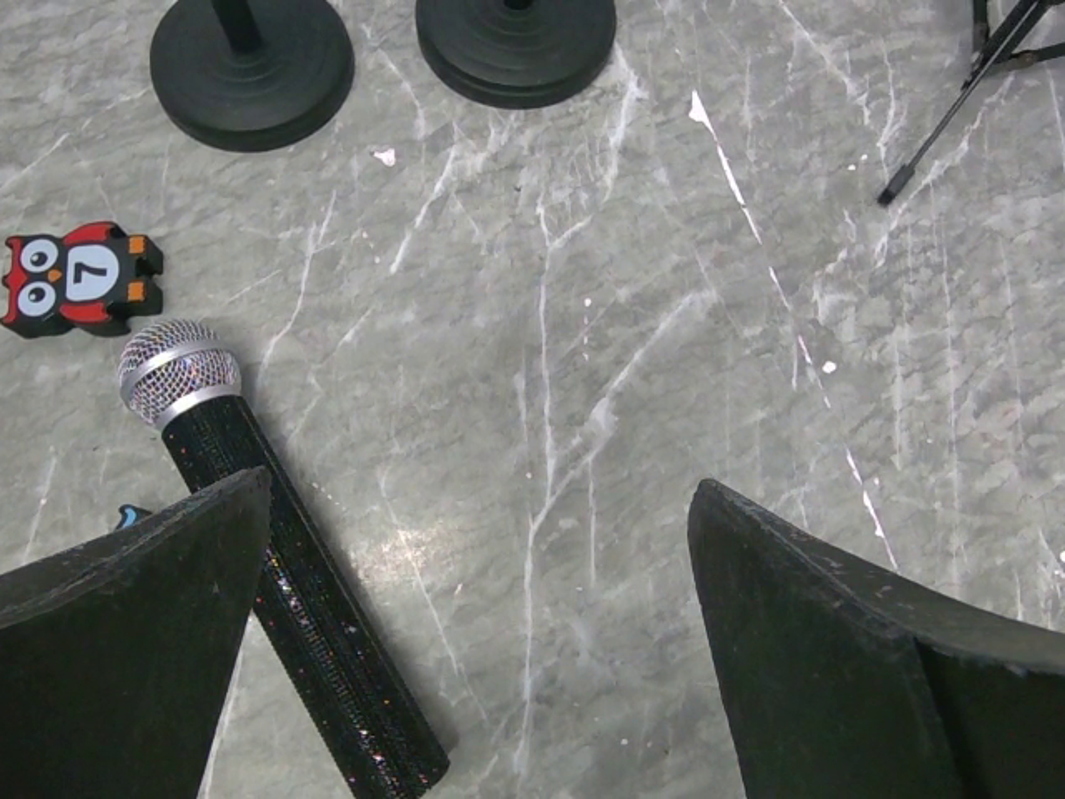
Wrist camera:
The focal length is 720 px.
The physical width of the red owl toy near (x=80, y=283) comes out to 7.1 cm.
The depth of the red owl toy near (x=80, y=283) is 34.5 cm.
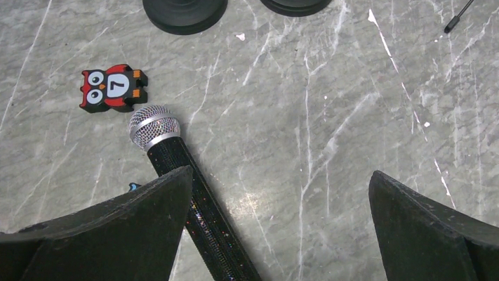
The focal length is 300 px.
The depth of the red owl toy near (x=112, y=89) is 34.8 cm.
